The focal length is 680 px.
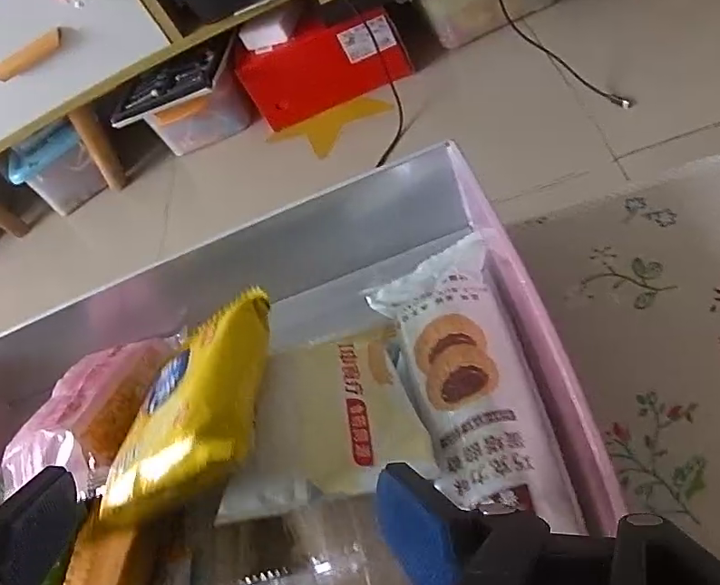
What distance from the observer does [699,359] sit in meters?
0.203

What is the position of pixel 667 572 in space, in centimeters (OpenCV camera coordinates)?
(4.4, 3.7, 8.1)

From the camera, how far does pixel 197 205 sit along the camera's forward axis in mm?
927

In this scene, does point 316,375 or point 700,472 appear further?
point 316,375

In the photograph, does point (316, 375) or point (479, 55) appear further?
point (479, 55)

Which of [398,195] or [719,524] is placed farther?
[398,195]

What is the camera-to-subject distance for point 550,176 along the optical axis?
0.721 metres

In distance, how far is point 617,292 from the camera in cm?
22.9

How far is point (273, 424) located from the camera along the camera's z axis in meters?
0.196

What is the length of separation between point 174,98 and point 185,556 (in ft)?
2.563

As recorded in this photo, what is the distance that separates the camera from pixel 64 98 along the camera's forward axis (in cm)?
86.5

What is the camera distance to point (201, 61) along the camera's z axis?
2.903 ft

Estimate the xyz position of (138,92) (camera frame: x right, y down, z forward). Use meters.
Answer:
(-0.314, -0.296, 0.919)

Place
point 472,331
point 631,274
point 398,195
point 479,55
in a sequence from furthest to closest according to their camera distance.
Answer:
1. point 479,55
2. point 398,195
3. point 631,274
4. point 472,331

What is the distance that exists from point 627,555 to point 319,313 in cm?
19.9

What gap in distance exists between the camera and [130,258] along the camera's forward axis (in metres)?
0.922

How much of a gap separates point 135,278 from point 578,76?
2.306ft

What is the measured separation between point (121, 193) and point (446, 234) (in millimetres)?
871

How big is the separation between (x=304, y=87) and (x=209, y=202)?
209mm

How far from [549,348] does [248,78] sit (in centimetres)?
79.3

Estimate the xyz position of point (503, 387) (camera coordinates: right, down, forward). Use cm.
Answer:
(4.3, 2.7, 19.6)

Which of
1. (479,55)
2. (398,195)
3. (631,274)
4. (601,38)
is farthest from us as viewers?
(479,55)

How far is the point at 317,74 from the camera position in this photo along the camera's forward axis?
0.893m
